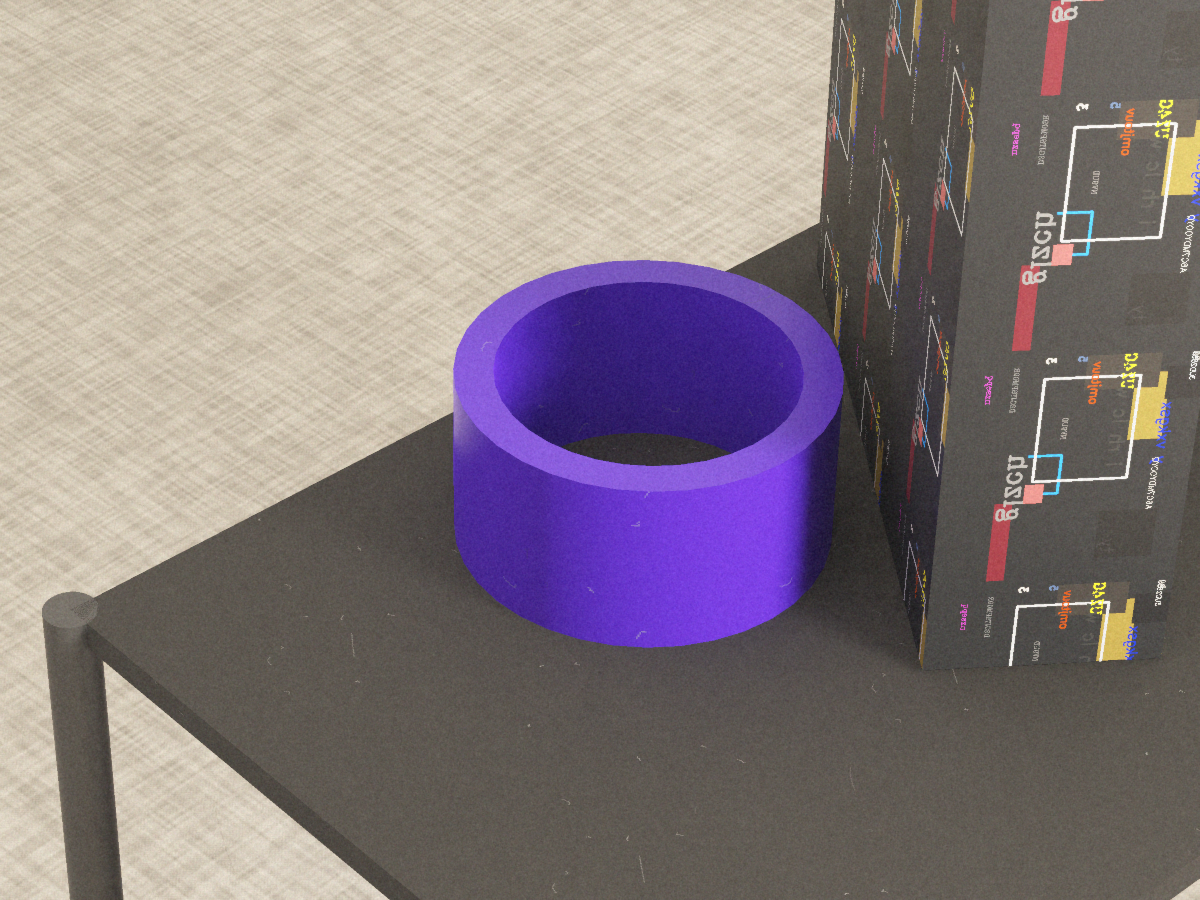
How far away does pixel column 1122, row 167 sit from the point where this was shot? 77.2 centimeters.
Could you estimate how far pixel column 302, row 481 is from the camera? 141.7 centimeters.
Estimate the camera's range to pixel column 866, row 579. 88.4 centimeters.
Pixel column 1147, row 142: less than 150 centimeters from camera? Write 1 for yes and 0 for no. 1
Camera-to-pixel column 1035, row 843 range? 81.0 centimeters.
